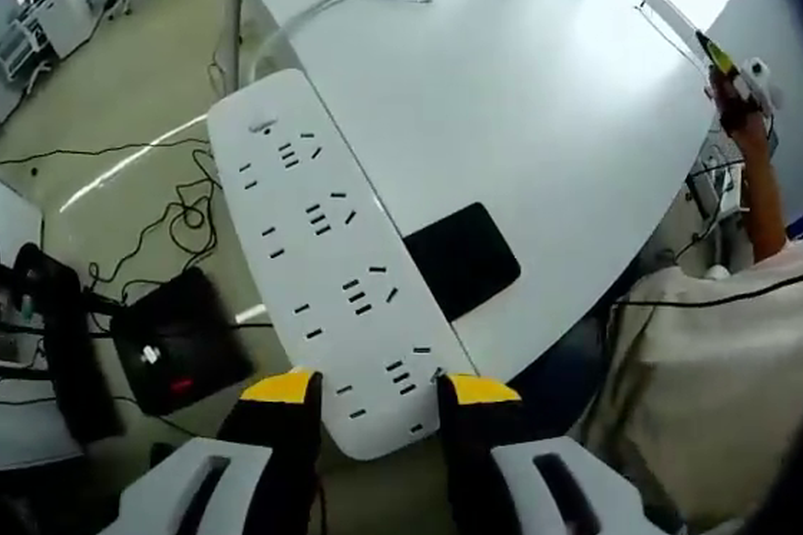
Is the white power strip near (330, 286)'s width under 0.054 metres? Nope.
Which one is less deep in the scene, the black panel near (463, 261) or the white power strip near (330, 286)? white power strip
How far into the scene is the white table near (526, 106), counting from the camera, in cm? 20.4
